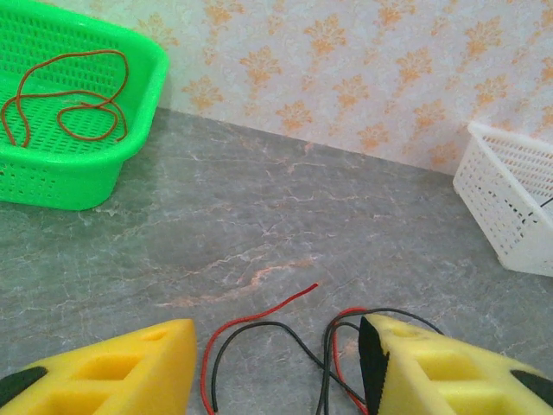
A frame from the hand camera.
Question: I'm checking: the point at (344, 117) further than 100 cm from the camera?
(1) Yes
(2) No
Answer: 2

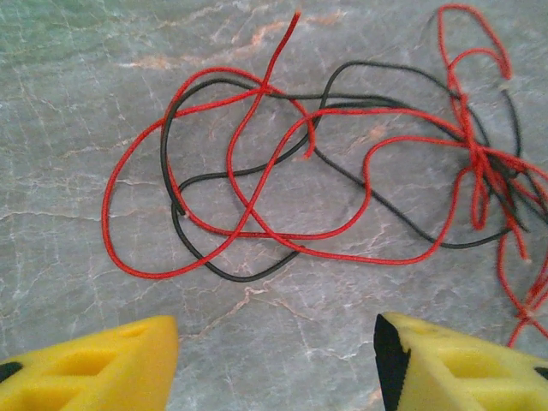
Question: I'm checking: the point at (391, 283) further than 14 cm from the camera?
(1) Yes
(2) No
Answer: 1

